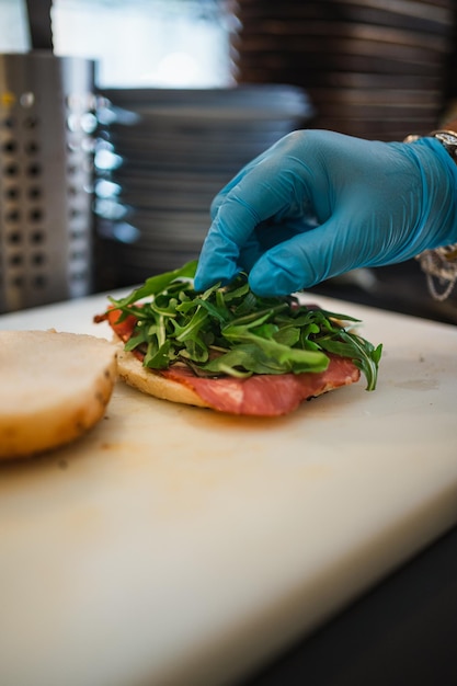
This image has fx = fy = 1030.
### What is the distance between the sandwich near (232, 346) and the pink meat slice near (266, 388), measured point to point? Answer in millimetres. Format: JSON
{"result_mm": 35}

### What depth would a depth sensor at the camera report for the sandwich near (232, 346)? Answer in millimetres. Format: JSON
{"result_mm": 491}

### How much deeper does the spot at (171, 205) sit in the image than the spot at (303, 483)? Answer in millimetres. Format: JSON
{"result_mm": 292}

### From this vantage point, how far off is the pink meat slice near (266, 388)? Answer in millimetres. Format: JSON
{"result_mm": 465}

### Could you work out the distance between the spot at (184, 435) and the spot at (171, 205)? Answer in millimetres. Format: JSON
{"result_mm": 297}

